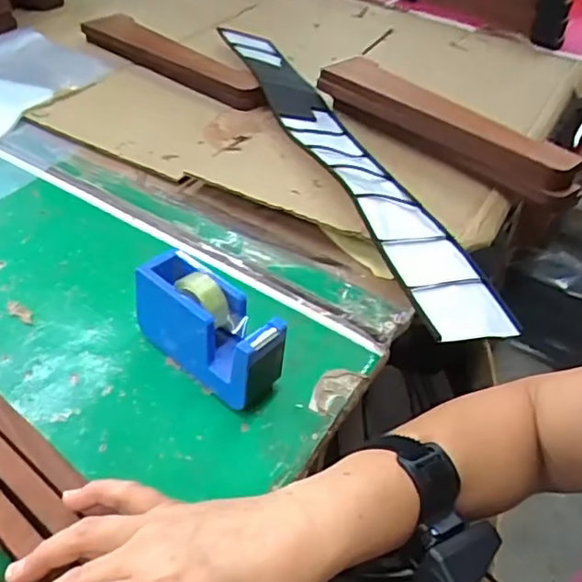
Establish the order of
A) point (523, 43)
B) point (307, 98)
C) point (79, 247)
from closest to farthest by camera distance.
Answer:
point (79, 247)
point (307, 98)
point (523, 43)

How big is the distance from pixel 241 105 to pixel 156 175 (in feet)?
0.650

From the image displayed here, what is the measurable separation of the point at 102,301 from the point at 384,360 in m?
0.271

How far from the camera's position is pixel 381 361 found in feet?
1.698

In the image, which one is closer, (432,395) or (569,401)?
(569,401)

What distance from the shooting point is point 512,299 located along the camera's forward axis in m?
1.408

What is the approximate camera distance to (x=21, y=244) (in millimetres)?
582

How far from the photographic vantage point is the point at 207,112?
796mm

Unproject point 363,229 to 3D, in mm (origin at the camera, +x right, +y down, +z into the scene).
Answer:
(74, -63, 588)

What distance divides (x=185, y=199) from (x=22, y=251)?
184 mm

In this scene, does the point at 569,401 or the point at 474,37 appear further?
the point at 474,37

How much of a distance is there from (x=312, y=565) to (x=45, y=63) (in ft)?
2.592

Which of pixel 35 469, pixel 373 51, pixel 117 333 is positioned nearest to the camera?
pixel 35 469

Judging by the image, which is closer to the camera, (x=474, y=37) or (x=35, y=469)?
(x=35, y=469)

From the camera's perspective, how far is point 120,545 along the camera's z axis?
0.298 m

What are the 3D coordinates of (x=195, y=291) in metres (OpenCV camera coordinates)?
(-0.075, 0.000, 0.451)

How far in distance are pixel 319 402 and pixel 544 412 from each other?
0.561 feet

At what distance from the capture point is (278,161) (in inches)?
28.08

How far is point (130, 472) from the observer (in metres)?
0.414

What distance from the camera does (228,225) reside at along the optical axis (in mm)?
634

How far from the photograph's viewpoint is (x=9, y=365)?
1.536 feet

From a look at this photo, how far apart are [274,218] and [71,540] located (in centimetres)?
40.3

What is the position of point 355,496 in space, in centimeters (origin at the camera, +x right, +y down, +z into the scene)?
(3.6, 11.3, 31.6)
